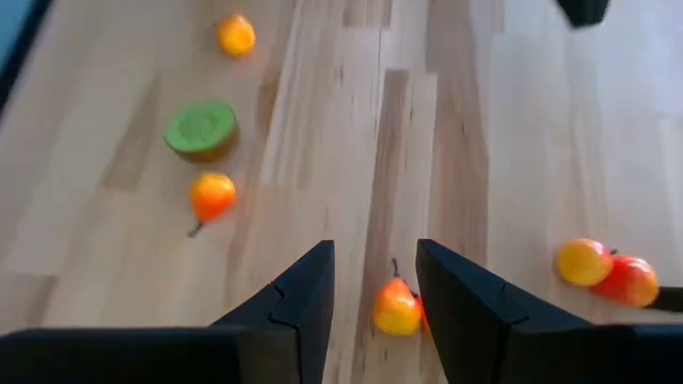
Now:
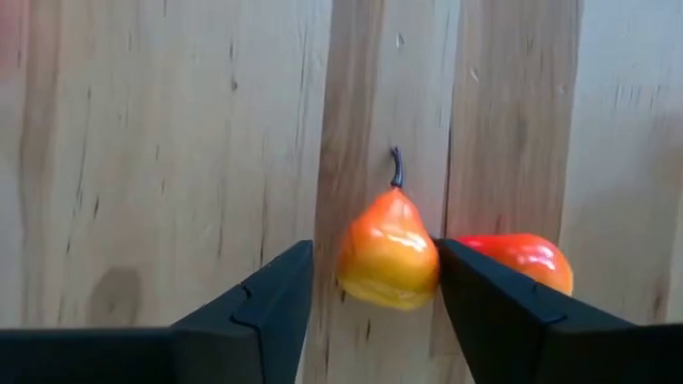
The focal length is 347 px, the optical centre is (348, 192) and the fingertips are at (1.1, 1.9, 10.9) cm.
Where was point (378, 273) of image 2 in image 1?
[390, 319]
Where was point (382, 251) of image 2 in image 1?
[392, 308]
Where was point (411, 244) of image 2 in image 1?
[405, 305]
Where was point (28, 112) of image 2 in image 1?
[233, 241]
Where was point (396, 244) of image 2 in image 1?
[398, 304]
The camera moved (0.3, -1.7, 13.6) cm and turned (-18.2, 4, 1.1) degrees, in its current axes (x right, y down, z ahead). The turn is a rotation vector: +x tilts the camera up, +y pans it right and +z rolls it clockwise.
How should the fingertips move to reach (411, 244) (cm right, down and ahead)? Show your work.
In image 1: (405, 305)
Lens distortion: small
Without the rotation = (405, 305) rotated by (18.2, -4, -1.1) degrees = (379, 190)
Shift in y = 190 − 244 = -54 px
Pixels from centre = 190 − 192 = -2 px
Depth = (focal length × move down − pixels from centre × move ahead) / shift = (347 × (-1.7) − (-2) × 13.6) / (-54) = (-589.9 − (-27.2)) / (-54) = -562.7 / (-54) = 10.4 cm
Right of the camera = (x − centre x) × depth / focal length = (411 − 348) × 10.4 / 347 = 1.9 cm
Down from the camera = (y − centre y) × depth / focal length = (244 − 192) × 10.4 / 347 = 1.6 cm
From the fingertips = (right, down, depth) − fingertips = (1.9, 1.6, 10.4) − (1.1, 1.9, 10.9) = (0.8, -0.3, -0.5) cm
Between the fingers? yes
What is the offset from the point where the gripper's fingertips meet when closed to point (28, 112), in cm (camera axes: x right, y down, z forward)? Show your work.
In image 1: (233, 241)
Lens distortion: small
Without the rotation = (233, 241) rotated by (18.2, -4, -1.1) degrees = (205, 132)
Shift in x = 205 − 28 = 177 px
Pixels from centre = 205 − 348 = -143 px
Depth = (focal length × move right − pixels from centre × move ahead) / shift = (347 × 0.3 − (-143) × 13.6) / 177 = (104.1 − (-1944.8)) / 177 = 2048.9 / 177 = 11.6 cm
Right of the camera ≈ -10.9 cm
Down from the camera ≈ -2.7 cm
From the fingertips = (right, down, depth) − fingertips = (-10.9, -2.7, 11.6) − (1.1, 1.9, 10.9) = (-12.0, -4.6, 0.7) cm
Between the fingers? no
